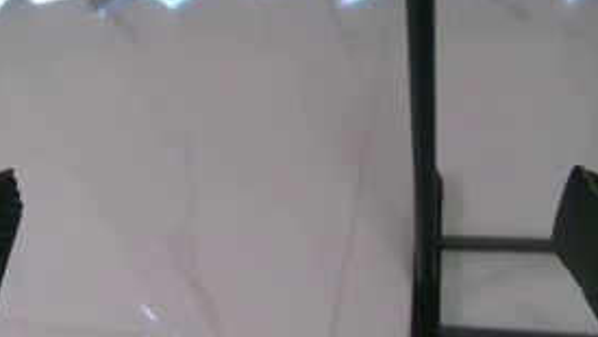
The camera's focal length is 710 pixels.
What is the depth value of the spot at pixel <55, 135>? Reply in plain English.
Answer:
I'd say 1262 mm.
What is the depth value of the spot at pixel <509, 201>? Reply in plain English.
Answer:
I'd say 1054 mm.
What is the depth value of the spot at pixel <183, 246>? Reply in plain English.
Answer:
I'd say 1070 mm.
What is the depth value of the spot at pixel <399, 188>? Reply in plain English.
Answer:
I'd say 1085 mm.
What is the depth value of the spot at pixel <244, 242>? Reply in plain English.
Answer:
I'd say 1063 mm.
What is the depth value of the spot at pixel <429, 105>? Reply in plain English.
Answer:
I'd say 693 mm.
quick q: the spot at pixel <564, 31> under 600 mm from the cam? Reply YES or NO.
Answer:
NO
